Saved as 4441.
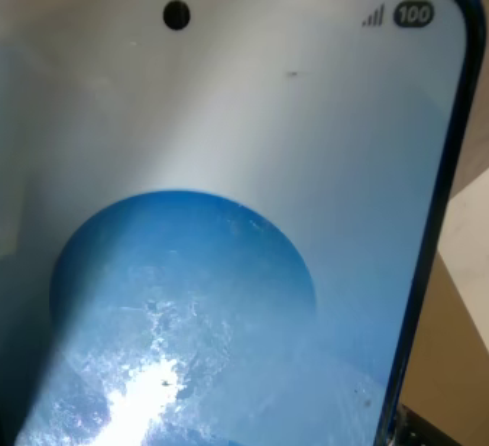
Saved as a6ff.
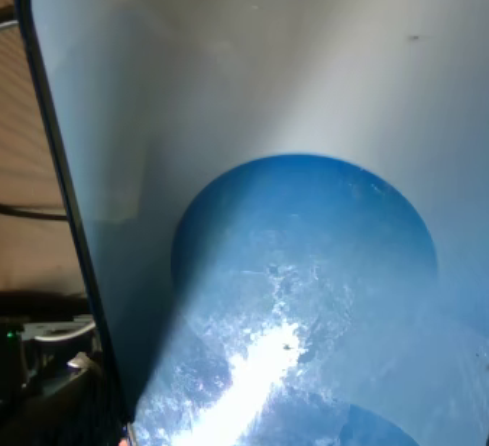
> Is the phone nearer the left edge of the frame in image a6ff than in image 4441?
no
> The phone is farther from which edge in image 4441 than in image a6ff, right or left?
right
